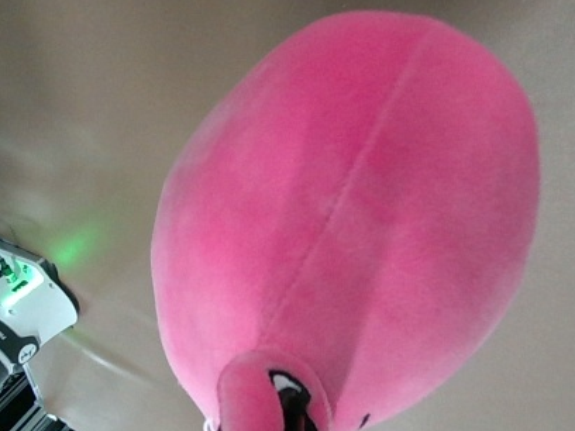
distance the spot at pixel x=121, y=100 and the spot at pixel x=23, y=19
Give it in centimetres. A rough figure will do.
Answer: ~13 cm.
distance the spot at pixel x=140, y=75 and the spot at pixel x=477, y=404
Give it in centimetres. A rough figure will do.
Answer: ~52 cm.
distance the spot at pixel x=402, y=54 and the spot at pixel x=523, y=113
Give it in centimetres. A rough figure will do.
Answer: ~6 cm.
